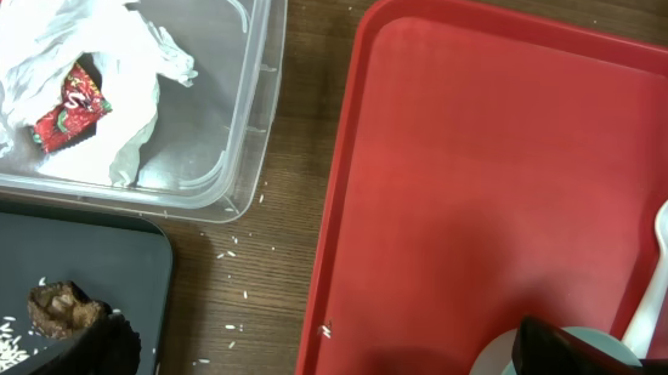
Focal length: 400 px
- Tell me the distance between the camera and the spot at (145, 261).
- around 260 mm
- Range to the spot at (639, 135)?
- around 321 mm
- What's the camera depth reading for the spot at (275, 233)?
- around 277 mm
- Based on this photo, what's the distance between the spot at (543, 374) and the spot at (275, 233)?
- around 212 mm
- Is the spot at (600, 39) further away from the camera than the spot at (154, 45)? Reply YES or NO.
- YES
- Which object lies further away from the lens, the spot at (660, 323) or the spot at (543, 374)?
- the spot at (660, 323)
